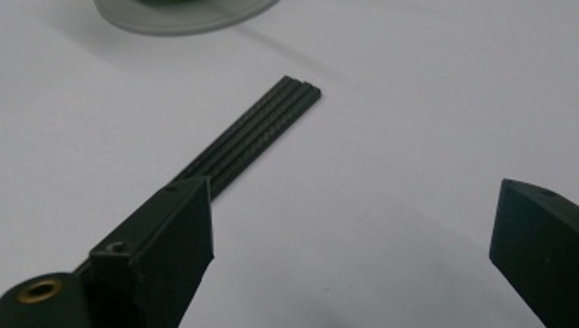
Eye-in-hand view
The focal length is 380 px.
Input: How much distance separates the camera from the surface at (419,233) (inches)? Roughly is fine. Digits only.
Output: 6
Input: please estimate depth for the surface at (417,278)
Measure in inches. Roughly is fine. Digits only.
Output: 6
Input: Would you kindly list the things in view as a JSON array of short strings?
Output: ["thin black rods lying side by side", "grey round base or dish, partly in view", "black gripper fingers", "white surface"]
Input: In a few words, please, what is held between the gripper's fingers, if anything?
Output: Nothing between the fingers
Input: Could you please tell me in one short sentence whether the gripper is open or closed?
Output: The gripper is open.
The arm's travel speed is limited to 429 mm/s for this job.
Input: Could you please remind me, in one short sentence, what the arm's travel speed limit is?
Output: The arm's travel speed limit is 429 mm/s.
